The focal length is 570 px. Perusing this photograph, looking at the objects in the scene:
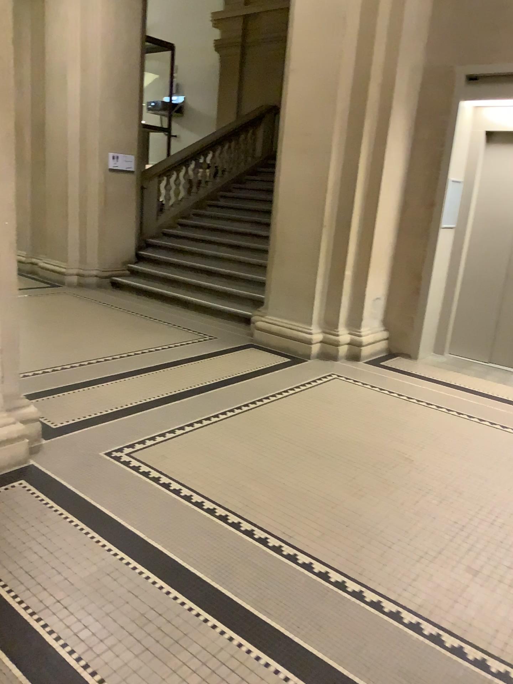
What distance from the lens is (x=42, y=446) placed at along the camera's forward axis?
3141mm

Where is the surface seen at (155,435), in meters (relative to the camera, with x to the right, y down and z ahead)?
(-0.61, 0.62, 3.46)

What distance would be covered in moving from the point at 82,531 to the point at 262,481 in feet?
3.18

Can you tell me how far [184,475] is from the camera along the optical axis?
3.01 meters

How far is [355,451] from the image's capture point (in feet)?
11.4

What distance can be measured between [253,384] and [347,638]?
2.60 m

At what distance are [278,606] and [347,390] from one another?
2565 mm

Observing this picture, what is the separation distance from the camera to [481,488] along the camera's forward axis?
3.14 metres

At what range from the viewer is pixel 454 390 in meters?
4.75

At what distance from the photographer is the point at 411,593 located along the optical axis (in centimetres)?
224

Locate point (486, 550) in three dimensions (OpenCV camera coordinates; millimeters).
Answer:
(1047, 980, 2580)

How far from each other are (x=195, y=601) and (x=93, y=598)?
369 millimetres

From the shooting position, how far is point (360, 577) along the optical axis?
232 centimetres

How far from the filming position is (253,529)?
259cm

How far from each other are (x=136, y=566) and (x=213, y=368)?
2577mm

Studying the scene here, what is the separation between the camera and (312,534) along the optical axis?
258cm

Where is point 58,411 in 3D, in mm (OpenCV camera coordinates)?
(-1257, 492, 3635)

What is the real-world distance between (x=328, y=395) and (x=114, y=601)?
2.60 metres
